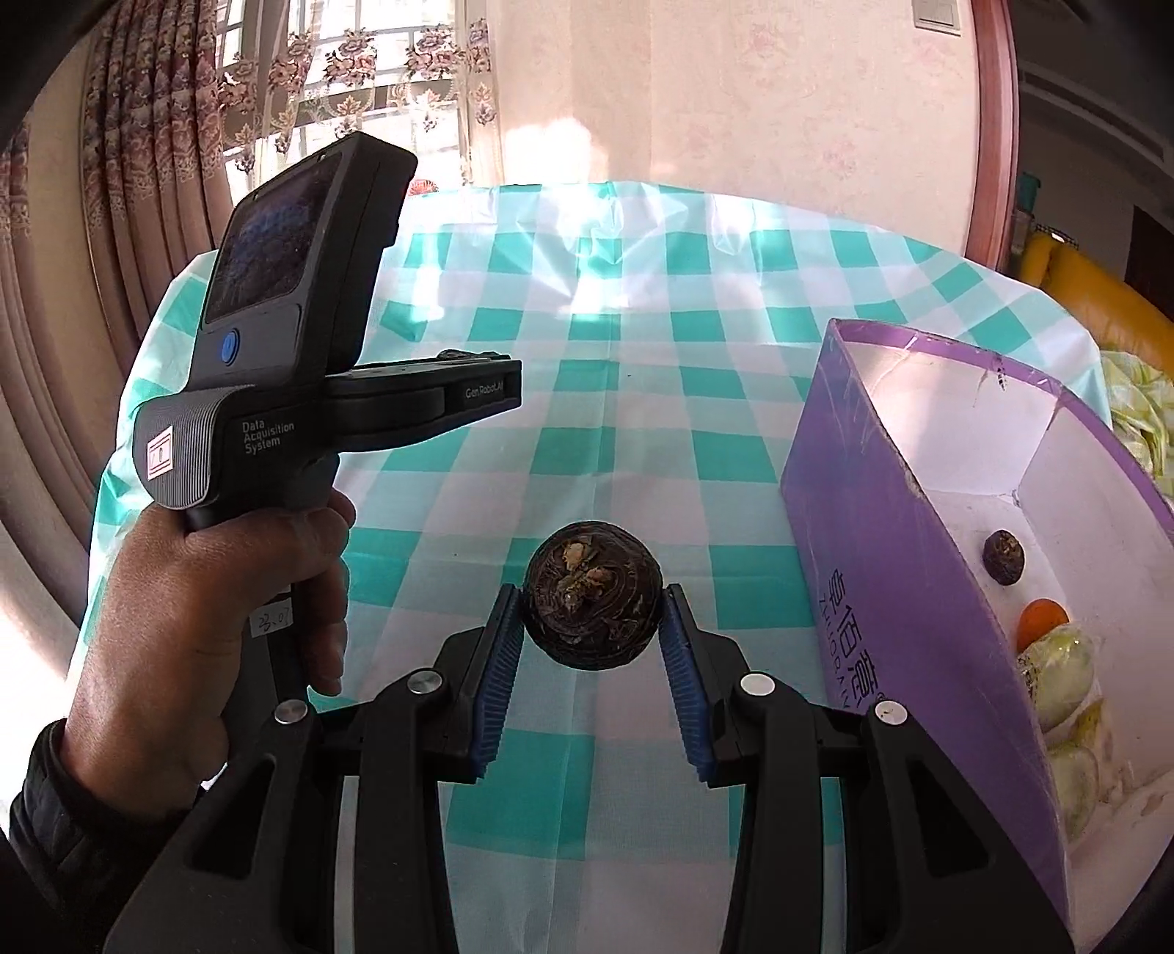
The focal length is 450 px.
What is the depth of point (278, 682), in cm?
11.4
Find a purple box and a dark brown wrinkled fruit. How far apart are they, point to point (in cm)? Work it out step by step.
Purple box: at (927, 445), depth ≈ 26.0 cm
Dark brown wrinkled fruit: at (593, 584), depth ≈ 10.8 cm
Difference in the image plane ≈ 24.8 cm
Depth difference = 26.0 − 10.8 = 15.2 cm
Straight-line distance = √(difference in the image plane² + depth difference²) = √(24.8² + 15.2²) = 29.1 cm
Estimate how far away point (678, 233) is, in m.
0.485
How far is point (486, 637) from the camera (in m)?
0.090
